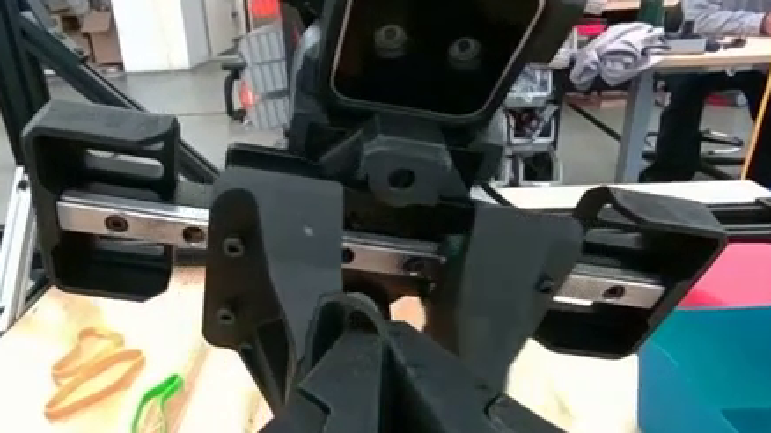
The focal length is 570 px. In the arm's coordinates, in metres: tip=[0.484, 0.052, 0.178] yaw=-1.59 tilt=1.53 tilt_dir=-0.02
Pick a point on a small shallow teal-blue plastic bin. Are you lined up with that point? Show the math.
Small shallow teal-blue plastic bin: pixel (763, 374)
Where the gripper would land if lowered straight down: below the picture
Gap right in the picture ≈ 0.237 m
Gap up in the picture ≈ 0.184 m
Picture right, in the arm's axes = (cos(yaw), sin(yaw)) = (cos(-1.59), sin(-1.59)) = (-0.019, -1.000)
Picture up, in the arm's axes = (-sin(yaw), cos(yaw)) = (1.000, -0.019)
Move = gap right × picture right + gap up × picture up = 0.237 × (-0.019, -1.000) + 0.184 × (1.000, -0.019) = (0.179, -0.240) m
Goal = tip + move = (0.484, 0.052) + (0.179, -0.240) = (0.663, -0.188) m
Length of the move = √(0.179² + (-0.240)²) = 0.299 m
Lined up (within 0.02 m)? 0.299 ≥ 0.02, so no
